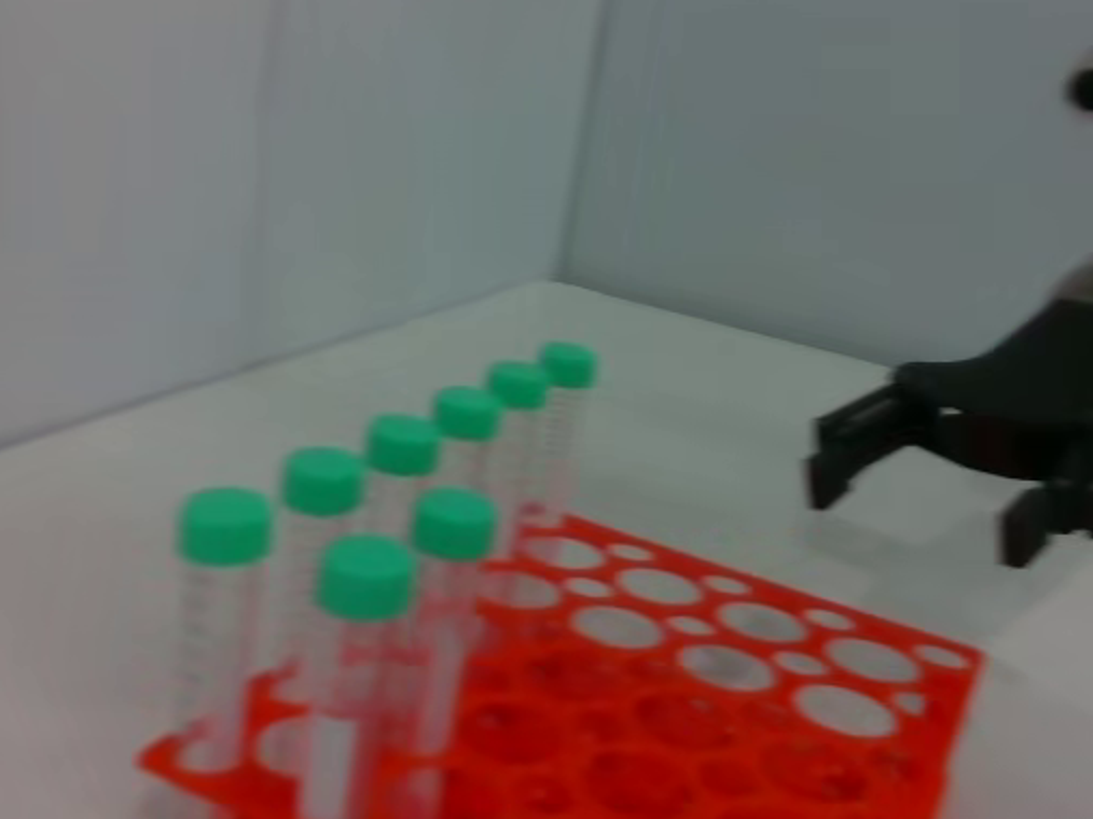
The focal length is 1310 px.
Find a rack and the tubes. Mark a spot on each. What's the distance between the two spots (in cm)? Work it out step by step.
Rack: pixel (869, 690), depth: about 40.0 cm
Tubes: pixel (369, 582), depth: about 28.3 cm
Offset across the image: about 14.7 cm
Depth offset = 40.0 - 28.3 = 11.7 cm
Distance = sqrt(offset across the image^2 + depth offset^2) = sqrt(14.7^2 + 11.7^2) = 18.8 cm
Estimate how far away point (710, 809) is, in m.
0.33
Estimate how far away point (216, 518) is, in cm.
29.6
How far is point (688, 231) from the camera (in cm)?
98.3
